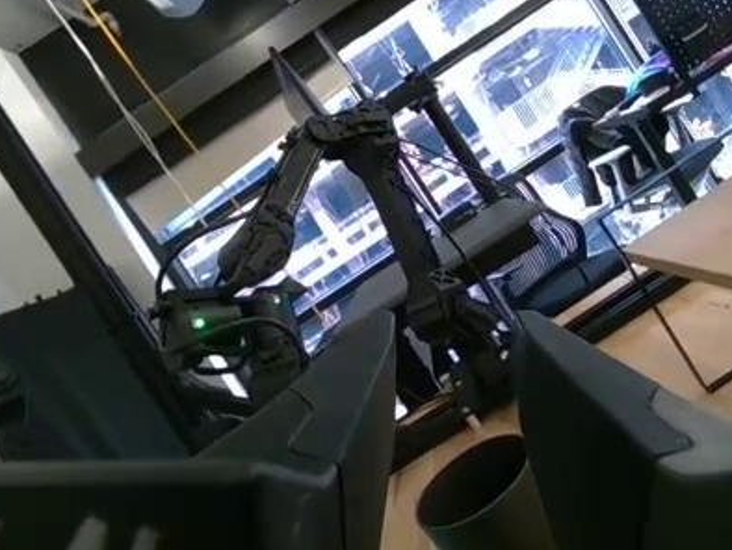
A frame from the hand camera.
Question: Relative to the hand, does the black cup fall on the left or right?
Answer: Right, I think.

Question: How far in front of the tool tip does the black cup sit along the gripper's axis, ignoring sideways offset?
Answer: Approximately 13.6 centimeters.

